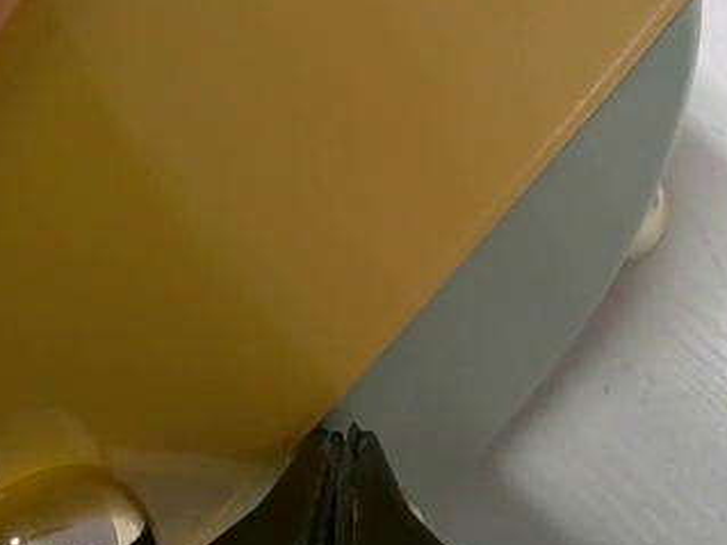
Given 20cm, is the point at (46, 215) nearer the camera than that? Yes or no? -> Yes
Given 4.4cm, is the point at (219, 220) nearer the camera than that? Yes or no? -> No
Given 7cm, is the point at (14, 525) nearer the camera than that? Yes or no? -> No
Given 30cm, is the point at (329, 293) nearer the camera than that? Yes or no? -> Yes
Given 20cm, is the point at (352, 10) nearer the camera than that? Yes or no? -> Yes
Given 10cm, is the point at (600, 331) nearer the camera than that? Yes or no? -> No
